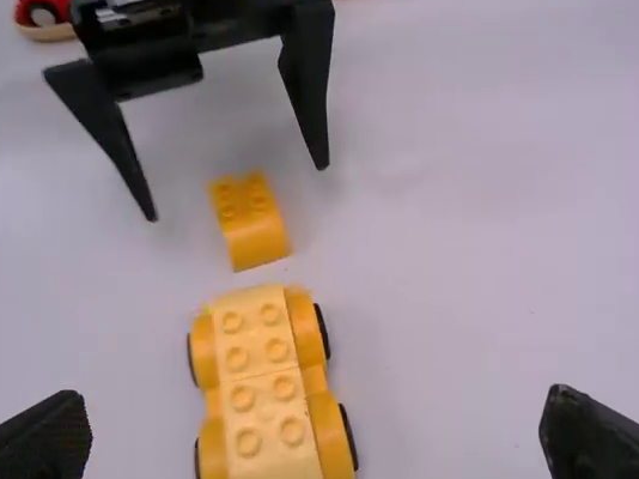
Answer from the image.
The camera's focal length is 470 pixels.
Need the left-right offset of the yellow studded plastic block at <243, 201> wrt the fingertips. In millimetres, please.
Left 38 mm
